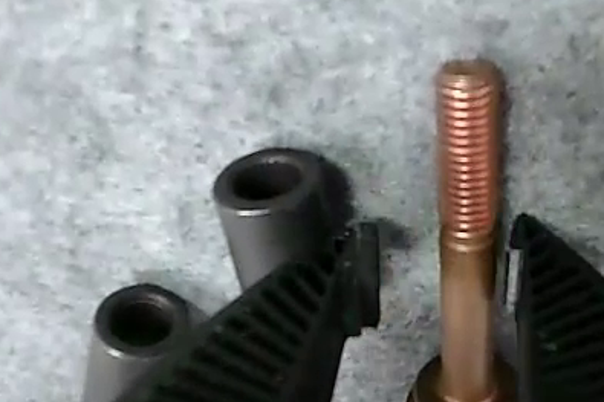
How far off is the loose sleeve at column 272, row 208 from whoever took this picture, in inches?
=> 4.4 inches
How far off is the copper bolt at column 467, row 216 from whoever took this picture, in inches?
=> 4.6 inches
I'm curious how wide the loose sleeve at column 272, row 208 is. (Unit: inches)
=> 0.9 inches
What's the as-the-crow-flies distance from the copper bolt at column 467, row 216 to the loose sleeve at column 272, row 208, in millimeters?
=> 32 millimeters
